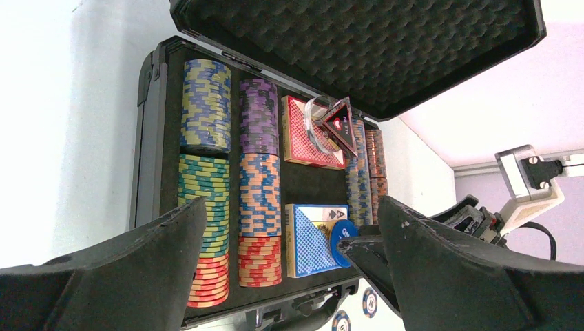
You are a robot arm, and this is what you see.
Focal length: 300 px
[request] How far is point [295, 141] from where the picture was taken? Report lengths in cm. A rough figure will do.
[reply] It's roughly 29 cm from the lens.
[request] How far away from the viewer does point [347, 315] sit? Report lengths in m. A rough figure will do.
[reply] That's 0.40 m.
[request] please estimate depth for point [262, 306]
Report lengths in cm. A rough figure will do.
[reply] The camera is 24 cm from point [262, 306].
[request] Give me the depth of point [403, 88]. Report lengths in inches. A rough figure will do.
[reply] 16 in from the camera.
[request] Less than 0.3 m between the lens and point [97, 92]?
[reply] yes
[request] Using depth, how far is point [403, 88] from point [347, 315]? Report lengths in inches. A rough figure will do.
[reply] 12 in
